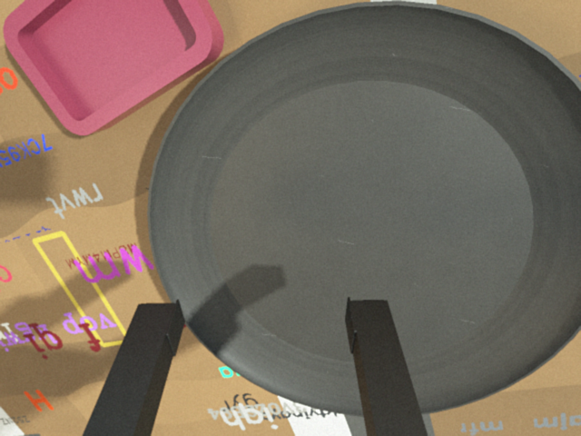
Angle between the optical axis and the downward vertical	26°
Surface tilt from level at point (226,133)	23°
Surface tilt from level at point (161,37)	0°
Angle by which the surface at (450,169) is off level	0°
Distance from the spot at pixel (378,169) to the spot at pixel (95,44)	137 millimetres
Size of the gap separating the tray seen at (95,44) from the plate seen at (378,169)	6 millimetres
